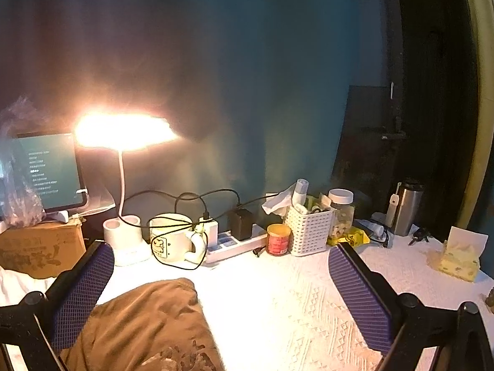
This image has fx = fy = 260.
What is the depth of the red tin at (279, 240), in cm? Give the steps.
Real size: about 7.8 cm
Endpoints: (279, 223), (279, 256)
Size in pixels = 256 - 223 = 33 px
Distance from the camera = focal length * real size / size in pixels = 260 * 7.8 / 33 = 61.5 cm
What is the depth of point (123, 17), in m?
0.405
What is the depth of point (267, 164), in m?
0.585
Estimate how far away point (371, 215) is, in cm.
73.0
